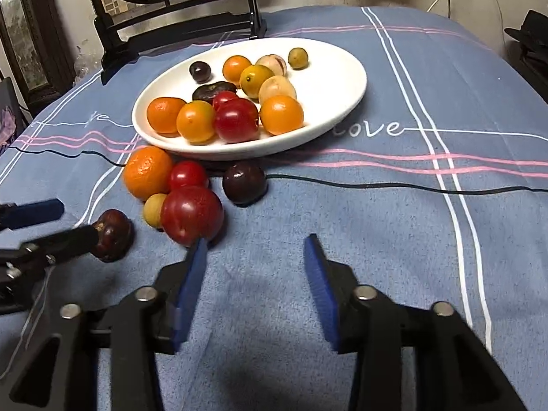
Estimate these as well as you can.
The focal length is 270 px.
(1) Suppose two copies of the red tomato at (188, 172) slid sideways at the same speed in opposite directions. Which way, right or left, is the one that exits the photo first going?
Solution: left
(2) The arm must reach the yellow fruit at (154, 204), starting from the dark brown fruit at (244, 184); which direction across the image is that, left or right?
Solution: left
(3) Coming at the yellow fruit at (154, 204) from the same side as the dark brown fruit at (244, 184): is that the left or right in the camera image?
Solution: right
